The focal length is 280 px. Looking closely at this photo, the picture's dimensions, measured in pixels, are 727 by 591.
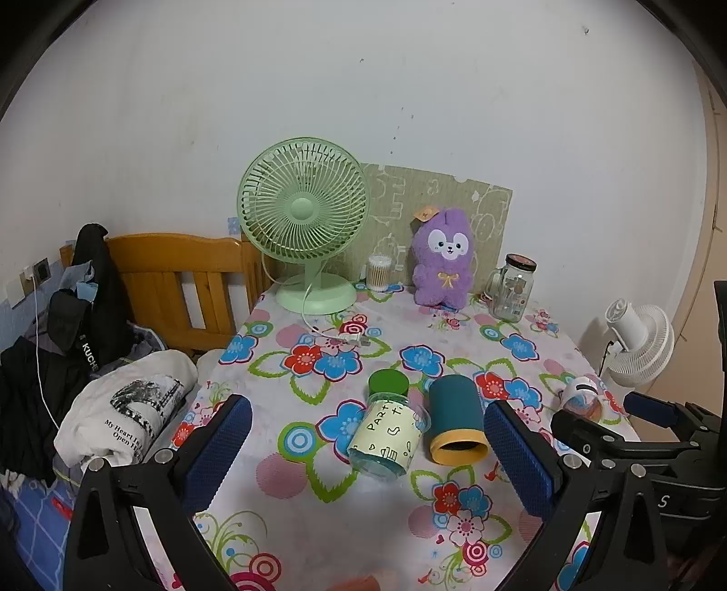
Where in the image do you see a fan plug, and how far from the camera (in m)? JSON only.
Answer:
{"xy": [352, 339], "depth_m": 0.451}

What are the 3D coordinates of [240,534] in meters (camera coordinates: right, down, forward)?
(-0.119, 0.206, 0.185)

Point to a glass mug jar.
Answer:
[512,289]

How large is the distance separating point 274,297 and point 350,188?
11.55 inches

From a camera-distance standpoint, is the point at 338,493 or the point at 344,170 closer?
the point at 338,493

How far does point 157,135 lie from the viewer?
46.0cm

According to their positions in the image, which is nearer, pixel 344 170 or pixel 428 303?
pixel 344 170

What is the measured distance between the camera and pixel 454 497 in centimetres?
24.1

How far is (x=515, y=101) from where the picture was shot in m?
0.437

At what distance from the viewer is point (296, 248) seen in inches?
17.30

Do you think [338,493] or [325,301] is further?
[325,301]

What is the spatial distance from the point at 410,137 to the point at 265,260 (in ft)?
1.408

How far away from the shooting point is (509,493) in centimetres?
23.8

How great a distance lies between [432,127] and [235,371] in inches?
24.14

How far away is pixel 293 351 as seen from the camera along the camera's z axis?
438mm

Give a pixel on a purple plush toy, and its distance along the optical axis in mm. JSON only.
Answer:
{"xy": [443, 258], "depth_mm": 557}

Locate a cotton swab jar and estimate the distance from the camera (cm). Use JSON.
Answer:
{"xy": [378, 272], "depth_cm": 62.4}

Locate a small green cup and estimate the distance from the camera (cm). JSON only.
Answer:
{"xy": [387, 383], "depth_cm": 33.0}

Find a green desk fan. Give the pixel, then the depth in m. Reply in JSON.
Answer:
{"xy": [303, 227], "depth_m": 0.412}

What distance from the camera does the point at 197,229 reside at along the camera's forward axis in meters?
0.606

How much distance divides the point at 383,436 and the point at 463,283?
42.5cm

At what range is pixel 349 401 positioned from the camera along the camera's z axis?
0.359 meters

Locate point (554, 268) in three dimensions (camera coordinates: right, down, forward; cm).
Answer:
(53.2, -13.7, 65.1)
